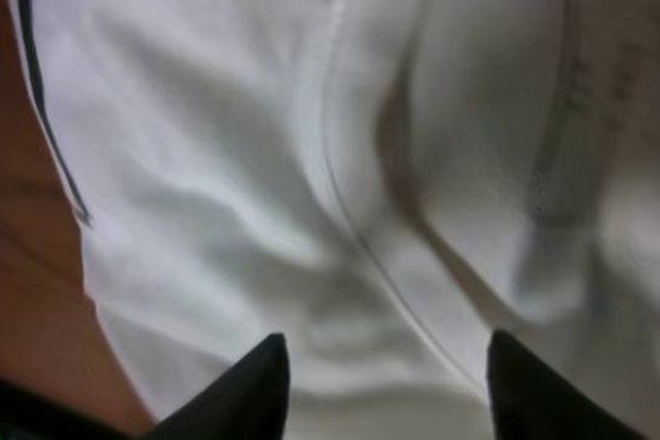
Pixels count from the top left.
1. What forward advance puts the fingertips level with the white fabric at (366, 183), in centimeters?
That'd be 7.0 cm.
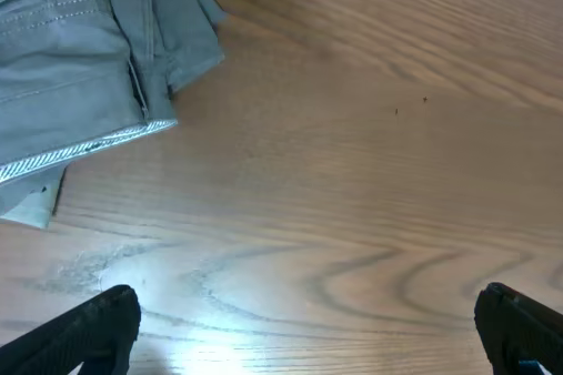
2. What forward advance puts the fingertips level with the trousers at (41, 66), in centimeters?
That'd be 15.8 cm.
